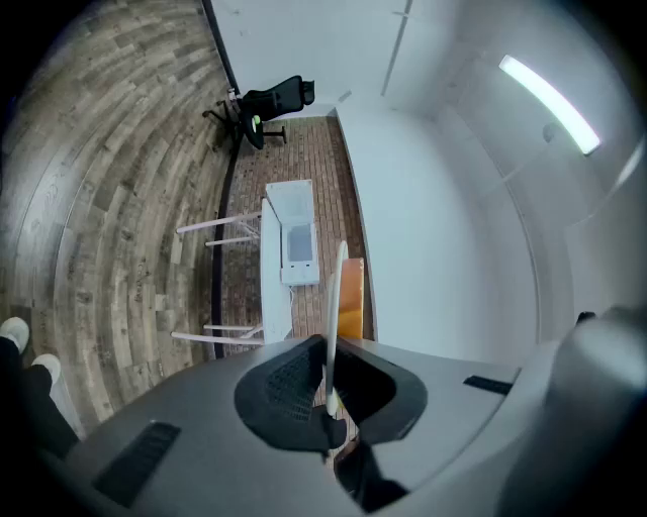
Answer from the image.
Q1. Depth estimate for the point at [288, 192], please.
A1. The point at [288, 192] sits about 0.761 meters away.

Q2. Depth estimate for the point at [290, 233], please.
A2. The point at [290, 233] sits about 1.078 meters away.

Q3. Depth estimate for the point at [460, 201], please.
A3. The point at [460, 201] sits about 1.318 meters away.

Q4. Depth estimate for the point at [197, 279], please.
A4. The point at [197, 279] sits about 1.032 meters away.

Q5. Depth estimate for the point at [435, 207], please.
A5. The point at [435, 207] sits about 1.292 meters away.

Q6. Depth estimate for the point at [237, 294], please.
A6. The point at [237, 294] sits about 1.203 meters away.

